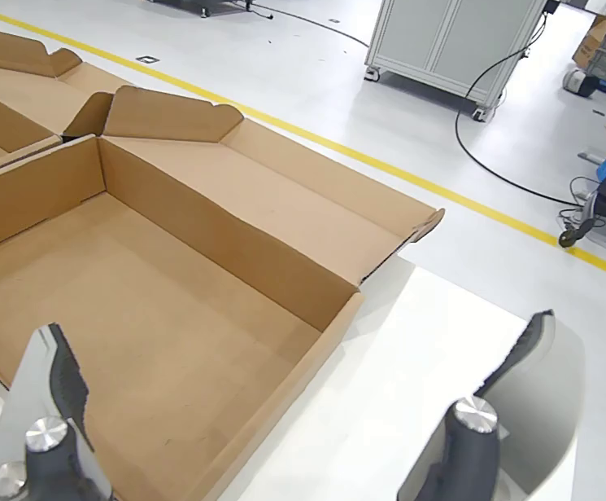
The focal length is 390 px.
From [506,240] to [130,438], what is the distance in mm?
1748

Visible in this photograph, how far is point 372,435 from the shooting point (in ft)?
0.953

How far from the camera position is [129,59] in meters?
2.462

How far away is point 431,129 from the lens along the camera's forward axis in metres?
2.438

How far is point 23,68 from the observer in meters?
0.608

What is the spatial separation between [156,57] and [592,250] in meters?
2.668

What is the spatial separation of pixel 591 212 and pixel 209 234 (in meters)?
1.868

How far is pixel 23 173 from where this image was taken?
1.156ft

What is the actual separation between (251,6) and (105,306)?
4327mm

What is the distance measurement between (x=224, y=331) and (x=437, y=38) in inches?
108.07

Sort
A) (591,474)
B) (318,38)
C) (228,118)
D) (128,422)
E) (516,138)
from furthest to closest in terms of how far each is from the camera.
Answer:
1. (318,38)
2. (516,138)
3. (591,474)
4. (228,118)
5. (128,422)

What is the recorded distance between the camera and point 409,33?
2.602m

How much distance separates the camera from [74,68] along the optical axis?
68.1 centimetres

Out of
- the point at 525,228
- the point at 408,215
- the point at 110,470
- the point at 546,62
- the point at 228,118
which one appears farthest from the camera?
the point at 546,62

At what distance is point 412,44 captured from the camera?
262.5 centimetres

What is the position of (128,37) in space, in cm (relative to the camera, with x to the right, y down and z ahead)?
(-122.0, -146.9, 275.8)

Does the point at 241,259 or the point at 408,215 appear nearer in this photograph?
the point at 241,259

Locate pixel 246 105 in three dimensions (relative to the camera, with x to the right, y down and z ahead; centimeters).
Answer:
(-32.5, -80.0, 224.3)

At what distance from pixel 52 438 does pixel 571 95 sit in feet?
14.823

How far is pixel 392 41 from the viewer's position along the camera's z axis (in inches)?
105.27

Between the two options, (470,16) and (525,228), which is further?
(470,16)

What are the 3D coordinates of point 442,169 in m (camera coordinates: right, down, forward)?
(0.702, -0.414, 2.084)

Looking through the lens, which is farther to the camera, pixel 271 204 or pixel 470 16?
pixel 470 16
